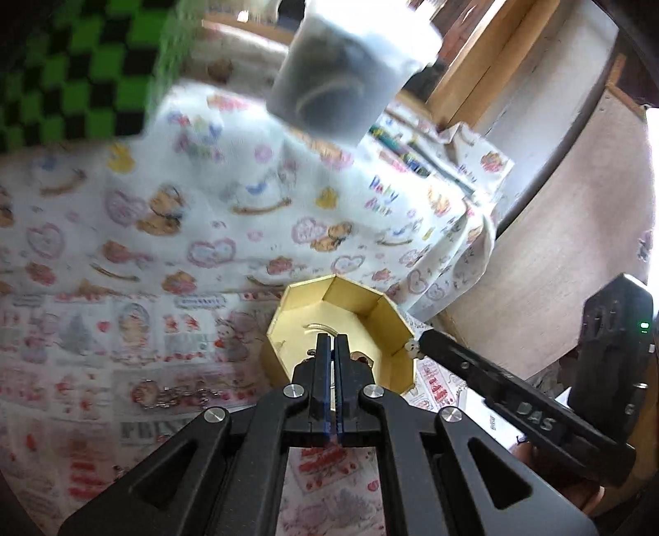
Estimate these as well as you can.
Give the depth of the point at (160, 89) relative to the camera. 2.7 inches
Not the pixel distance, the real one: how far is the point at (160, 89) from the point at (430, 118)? 14.0 inches
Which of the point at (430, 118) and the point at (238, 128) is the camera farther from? the point at (430, 118)
